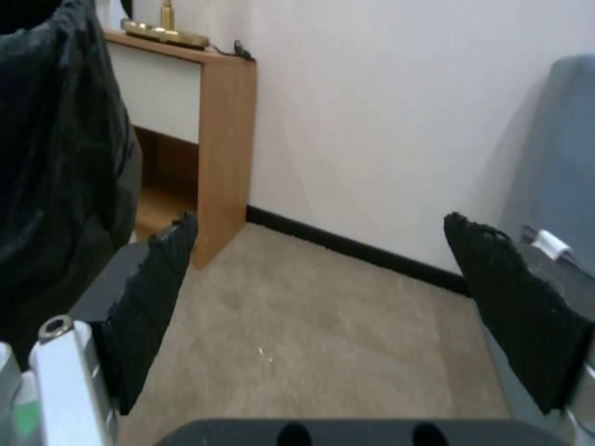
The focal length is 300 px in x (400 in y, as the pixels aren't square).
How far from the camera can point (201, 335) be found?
0.675m

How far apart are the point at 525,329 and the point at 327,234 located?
98.7 centimetres

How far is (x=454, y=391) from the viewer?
675mm

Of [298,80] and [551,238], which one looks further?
[298,80]

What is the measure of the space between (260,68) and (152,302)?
101.1cm

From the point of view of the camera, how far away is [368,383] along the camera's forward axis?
650 mm

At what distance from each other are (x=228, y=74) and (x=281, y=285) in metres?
0.467

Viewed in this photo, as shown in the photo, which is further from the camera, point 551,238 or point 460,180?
point 460,180

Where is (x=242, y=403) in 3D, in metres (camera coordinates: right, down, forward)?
(-0.104, 0.252, 0.562)

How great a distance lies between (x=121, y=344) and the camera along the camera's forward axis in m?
0.077

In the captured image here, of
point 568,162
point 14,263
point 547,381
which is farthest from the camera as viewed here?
point 568,162

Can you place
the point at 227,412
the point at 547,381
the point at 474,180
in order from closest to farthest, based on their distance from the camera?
the point at 547,381, the point at 227,412, the point at 474,180

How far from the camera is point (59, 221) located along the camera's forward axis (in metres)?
0.238

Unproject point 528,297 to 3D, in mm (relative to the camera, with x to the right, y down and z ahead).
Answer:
(65, 15, 84)

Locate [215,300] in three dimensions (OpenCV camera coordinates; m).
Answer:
(-0.210, 0.146, 0.775)

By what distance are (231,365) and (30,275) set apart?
446 mm

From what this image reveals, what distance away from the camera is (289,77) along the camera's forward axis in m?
0.993

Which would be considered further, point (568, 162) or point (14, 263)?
point (568, 162)

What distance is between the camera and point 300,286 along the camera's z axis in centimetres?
88.3

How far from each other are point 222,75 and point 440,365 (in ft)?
2.562

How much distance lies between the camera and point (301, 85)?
38.87 inches

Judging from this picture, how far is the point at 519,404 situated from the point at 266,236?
0.771 m

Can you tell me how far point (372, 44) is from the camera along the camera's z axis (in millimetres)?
901
